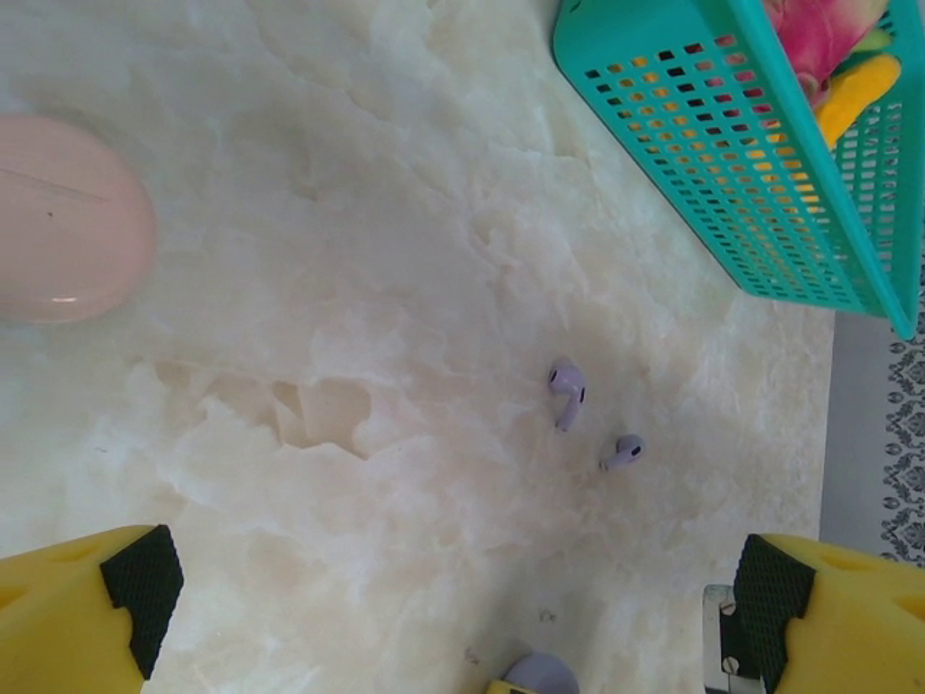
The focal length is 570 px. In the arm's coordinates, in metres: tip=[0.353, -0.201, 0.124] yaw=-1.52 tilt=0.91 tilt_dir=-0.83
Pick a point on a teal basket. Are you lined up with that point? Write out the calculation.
Teal basket: pixel (723, 161)
Where the gripper would land, going straight down: (201, 480)
Gap right in the picture ≈ 0.241 m
Gap up in the picture ≈ 0.152 m
Picture right, in the arm's axes = (cos(yaw), sin(yaw)) = (cos(-1.52), sin(-1.52)) = (0.051, -0.999)
Picture up, in the arm's axes = (-sin(yaw), cos(yaw)) = (0.999, 0.051)
Move = gap right × picture right + gap up × picture up = 0.241 × (0.051, -0.999) + 0.152 × (0.999, 0.051) = (0.164, -0.233) m
Goal = tip + move = (0.353, -0.201) + (0.164, -0.233) = (0.517, -0.434) m
Length of the move = √(0.164² + (-0.233)²) = 0.285 m
Lined up (within 0.02 m)? 0.285 ≥ 0.02, so no
